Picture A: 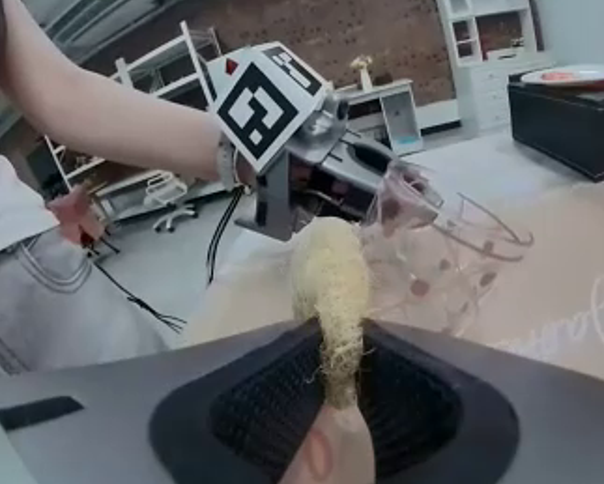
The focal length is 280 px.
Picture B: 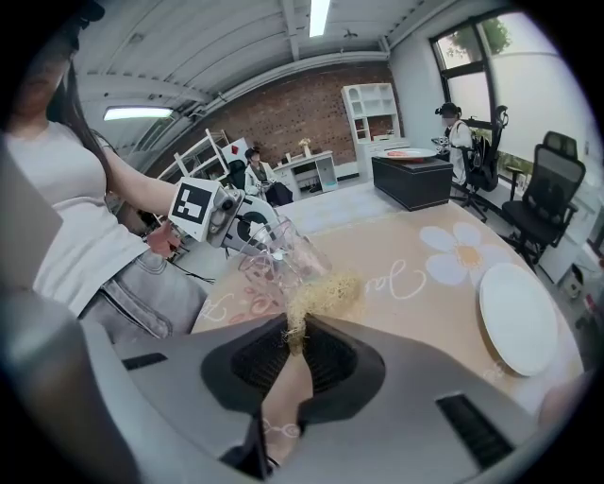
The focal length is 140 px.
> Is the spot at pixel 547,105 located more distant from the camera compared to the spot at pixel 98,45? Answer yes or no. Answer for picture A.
no
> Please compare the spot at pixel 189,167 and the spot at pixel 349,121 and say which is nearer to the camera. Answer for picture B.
the spot at pixel 349,121
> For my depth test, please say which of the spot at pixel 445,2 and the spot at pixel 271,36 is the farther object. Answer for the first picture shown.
the spot at pixel 271,36
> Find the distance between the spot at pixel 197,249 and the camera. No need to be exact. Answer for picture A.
8 feet
